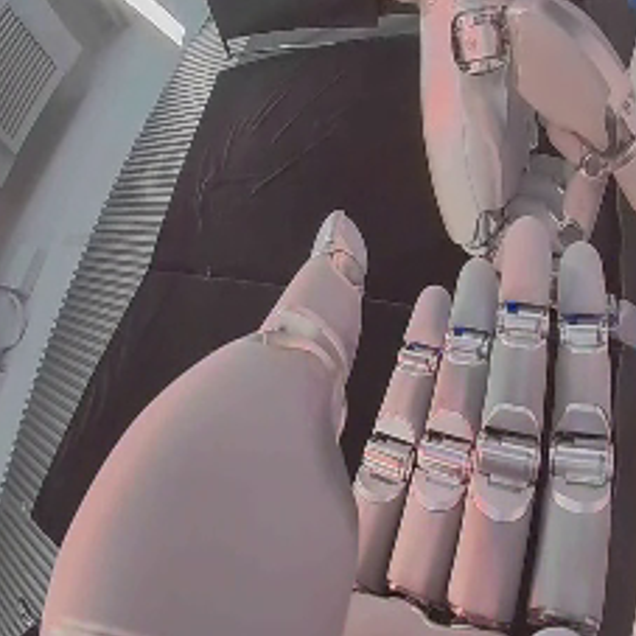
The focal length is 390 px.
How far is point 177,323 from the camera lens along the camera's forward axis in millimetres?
1032

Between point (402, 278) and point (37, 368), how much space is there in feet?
4.980

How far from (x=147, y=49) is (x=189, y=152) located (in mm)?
1187

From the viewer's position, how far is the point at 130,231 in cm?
137.6

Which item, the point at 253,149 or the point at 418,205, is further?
the point at 253,149

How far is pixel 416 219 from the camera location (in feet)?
2.811

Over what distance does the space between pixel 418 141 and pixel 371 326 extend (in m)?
0.418

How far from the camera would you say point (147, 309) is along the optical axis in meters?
1.106

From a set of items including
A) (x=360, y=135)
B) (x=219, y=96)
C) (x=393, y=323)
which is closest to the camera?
(x=393, y=323)

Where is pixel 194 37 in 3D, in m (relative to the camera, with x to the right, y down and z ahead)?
(-0.633, -1.193, 1.771)

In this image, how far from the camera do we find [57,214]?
168.3 cm

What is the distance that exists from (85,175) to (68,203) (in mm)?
143

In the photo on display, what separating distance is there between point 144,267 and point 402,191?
89.3cm

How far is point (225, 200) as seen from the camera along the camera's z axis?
1.119 m

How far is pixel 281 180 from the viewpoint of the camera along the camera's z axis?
105.5 centimetres

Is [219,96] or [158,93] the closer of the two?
[219,96]

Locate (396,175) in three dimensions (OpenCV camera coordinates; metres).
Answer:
(0.193, -0.286, 0.917)

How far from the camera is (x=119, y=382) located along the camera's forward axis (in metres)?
1.043

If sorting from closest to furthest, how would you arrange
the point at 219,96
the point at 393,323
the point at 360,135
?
the point at 393,323
the point at 360,135
the point at 219,96

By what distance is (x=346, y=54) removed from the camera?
116.1cm

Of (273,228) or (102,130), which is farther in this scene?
(102,130)

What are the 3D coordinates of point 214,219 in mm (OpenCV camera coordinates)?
(-309, -240, 1113)

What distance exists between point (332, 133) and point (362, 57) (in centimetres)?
28.1
